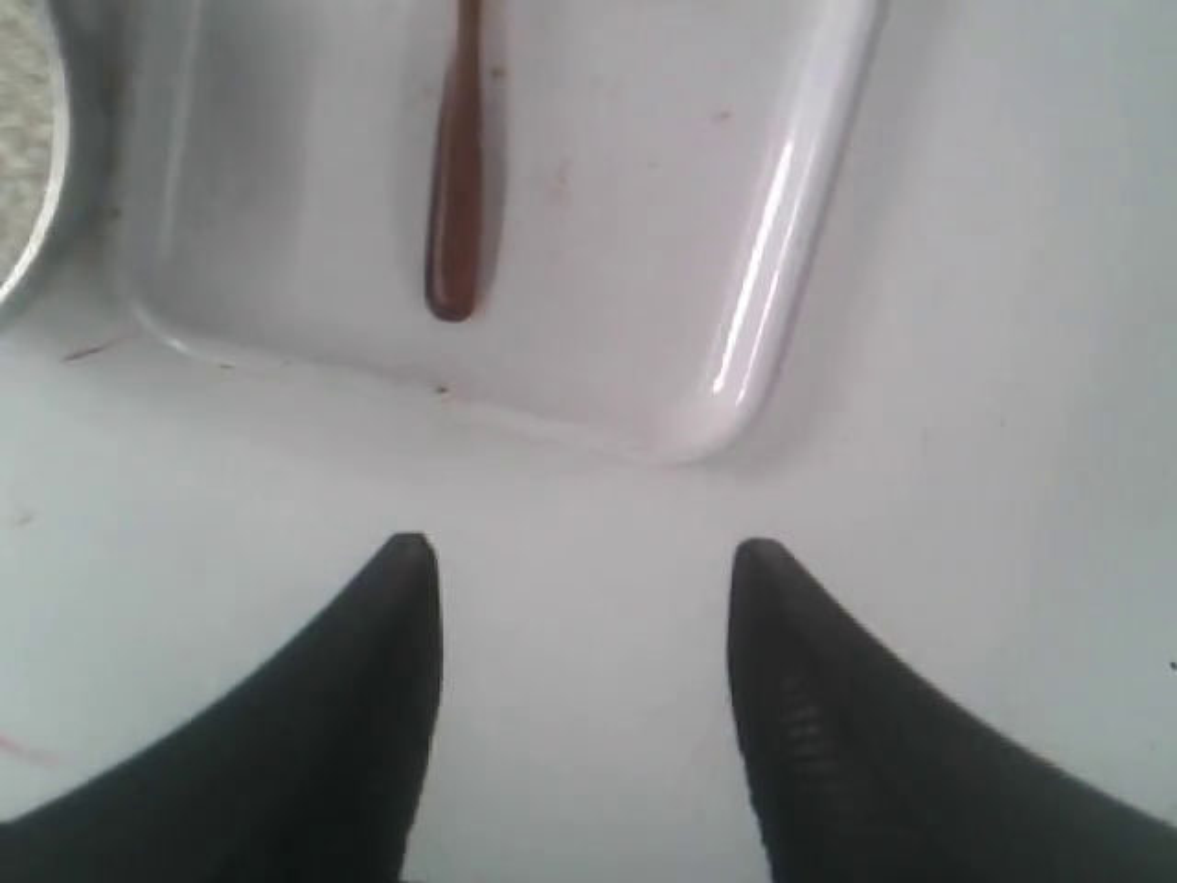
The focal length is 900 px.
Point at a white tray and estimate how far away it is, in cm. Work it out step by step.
Pixel: (664, 138)
Opposite edges: (120, 230), (813, 230)
Size in pixels = 813 - 120 = 693 px
Actual size ≈ 21.4 cm
Distance = focal length × actual size / size in pixels = 900 × 21.4 / 693 = 27.8 cm
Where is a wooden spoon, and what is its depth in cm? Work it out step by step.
Pixel: (455, 216)
Opposite edges: (437, 159), (483, 161)
Size in pixels = √((483 - 437)² + (161 - 159)²) = 46 px
Actual size ≈ 1.4 cm
Distance = focal length × actual size / size in pixels = 900 × 1.4 / 46 = 27.4 cm
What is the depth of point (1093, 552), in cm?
31.4
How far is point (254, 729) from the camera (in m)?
0.08
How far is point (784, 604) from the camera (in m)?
0.10
